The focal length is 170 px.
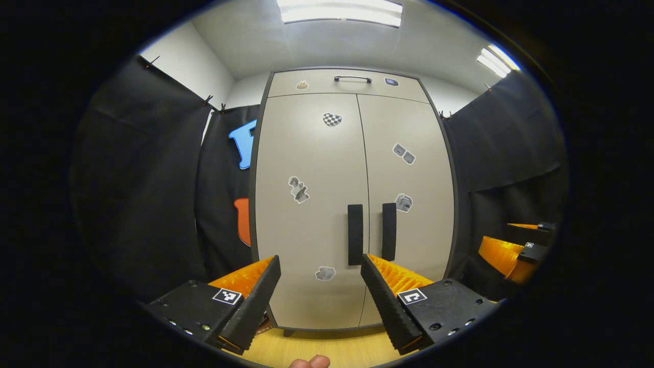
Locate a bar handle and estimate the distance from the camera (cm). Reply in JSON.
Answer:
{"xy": [352, 78], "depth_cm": 37.5}

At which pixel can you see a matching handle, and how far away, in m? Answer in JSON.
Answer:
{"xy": [389, 231], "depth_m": 0.282}

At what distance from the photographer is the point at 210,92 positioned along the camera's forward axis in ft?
3.06

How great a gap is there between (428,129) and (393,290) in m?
0.43

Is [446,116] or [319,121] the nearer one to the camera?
[319,121]

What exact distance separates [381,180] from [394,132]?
14.0cm

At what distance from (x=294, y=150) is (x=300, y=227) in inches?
7.20

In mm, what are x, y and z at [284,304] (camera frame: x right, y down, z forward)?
(-100, 325, 290)

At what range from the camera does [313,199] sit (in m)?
0.32

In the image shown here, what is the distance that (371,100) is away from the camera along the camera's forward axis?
36.0 centimetres

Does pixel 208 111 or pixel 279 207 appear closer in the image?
pixel 279 207

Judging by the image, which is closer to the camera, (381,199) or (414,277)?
(414,277)

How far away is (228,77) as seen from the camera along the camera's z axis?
1.15 meters

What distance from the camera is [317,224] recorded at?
31.8cm

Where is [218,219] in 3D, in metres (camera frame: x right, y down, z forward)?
(-0.549, 0.187, 0.690)

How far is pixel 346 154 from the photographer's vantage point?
337mm

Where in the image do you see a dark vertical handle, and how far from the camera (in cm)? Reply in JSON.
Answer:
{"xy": [355, 234], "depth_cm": 28.6}

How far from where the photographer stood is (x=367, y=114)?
0.35 m

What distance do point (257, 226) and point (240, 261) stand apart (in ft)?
1.88

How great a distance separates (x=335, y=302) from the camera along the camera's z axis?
0.967 ft
